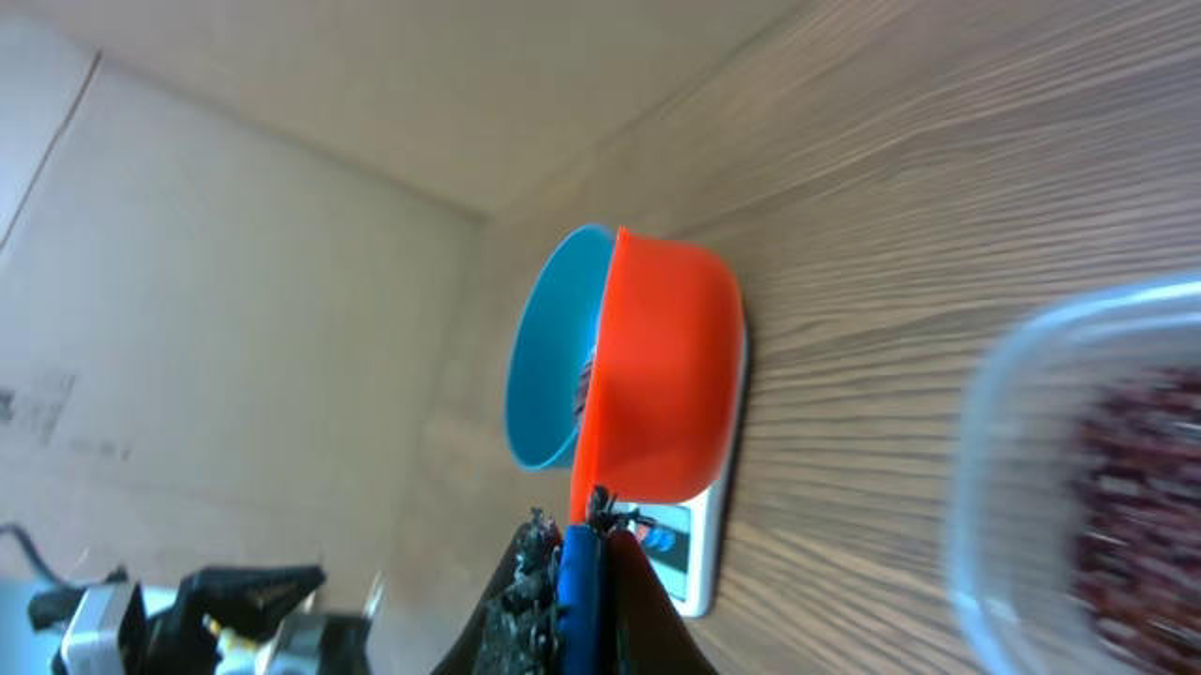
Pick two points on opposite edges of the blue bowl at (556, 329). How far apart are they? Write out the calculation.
Physical span ~ 16.9 cm
Edge pixels: (530, 470), (576, 231)
Apparent span = sqrt((576 - 530)**2 + (470 - 231)**2) = 243 px
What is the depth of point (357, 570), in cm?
110.6
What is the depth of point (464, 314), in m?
1.112
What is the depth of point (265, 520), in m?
1.046
